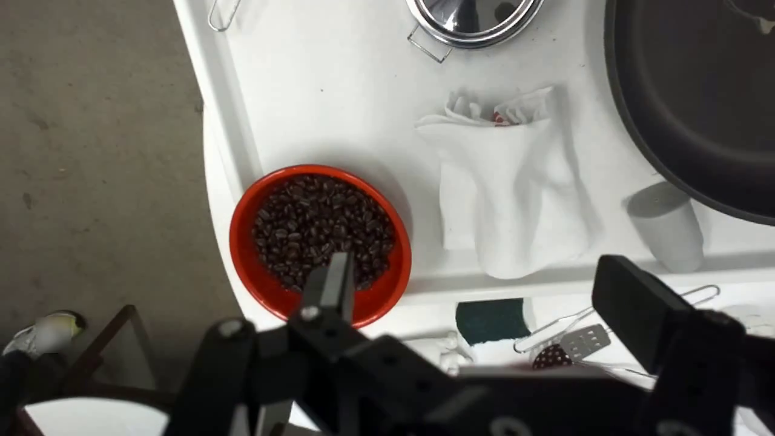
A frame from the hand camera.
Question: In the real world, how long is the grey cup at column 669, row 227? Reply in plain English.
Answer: The span of the grey cup at column 669, row 227 along its longest direction is 3.1 inches.

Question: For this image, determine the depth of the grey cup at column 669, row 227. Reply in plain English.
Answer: Measured from the camera, the grey cup at column 669, row 227 is 13.8 inches away.

